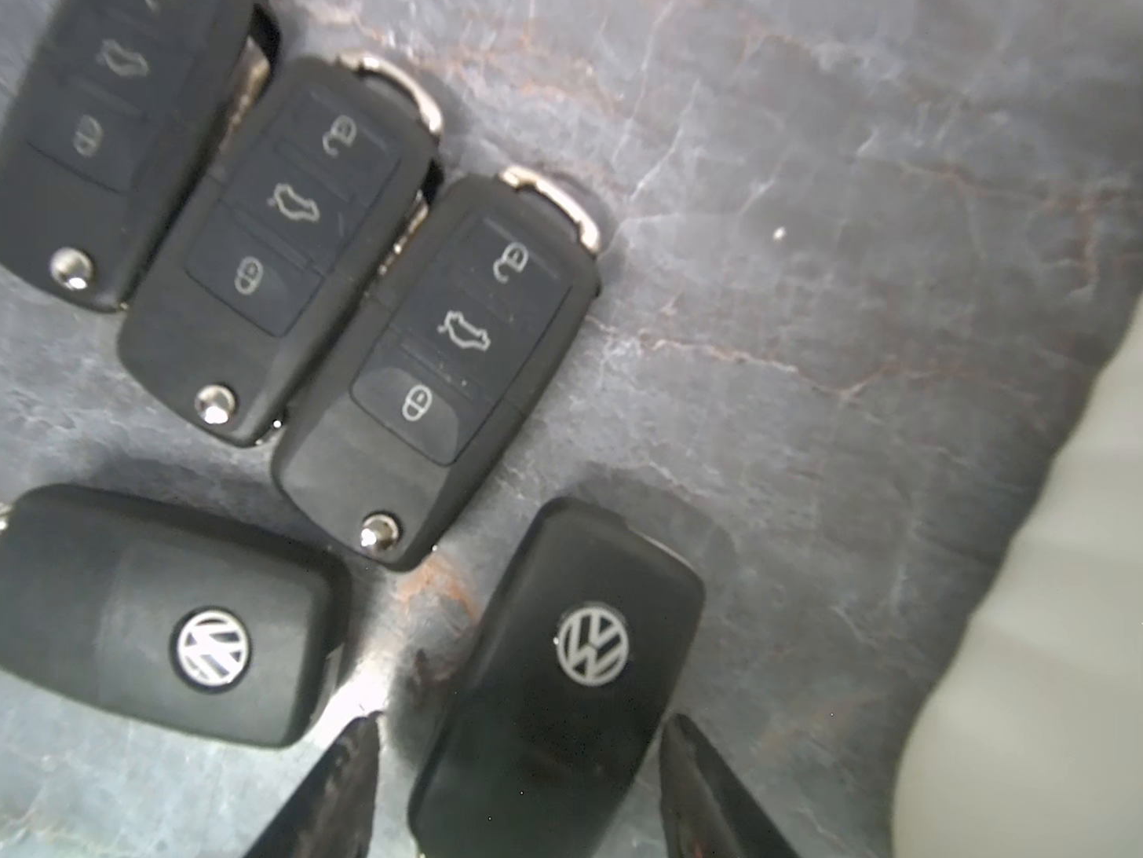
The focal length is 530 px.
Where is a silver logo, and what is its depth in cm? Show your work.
Position in the image: (590, 632)
Opposite edges: (583, 605), (601, 685)
Size in the image = sqrt((601 - 583)**2 + (685 - 605)**2) = 82 px
True size ~ 1.3 cm
Depth = focal length * true size / size in the image = 530 * 1.3 / 82 = 8.4 cm
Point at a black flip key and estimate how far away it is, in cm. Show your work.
Position in the image: (569, 674)
Opposite edges: (460, 673), (645, 751)
Size in the image = sqrt((645 - 460)**2 + (751 - 673)**2) = 201 px
True size ~ 3.3 cm
Depth = focal length * true size / size in the image = 530 * 3.3 / 201 = 8.7 cm
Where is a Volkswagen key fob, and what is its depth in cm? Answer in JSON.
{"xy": [161, 612], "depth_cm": 8.9}
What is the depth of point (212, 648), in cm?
8.9
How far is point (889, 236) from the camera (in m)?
0.102
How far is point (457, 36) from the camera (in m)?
0.105
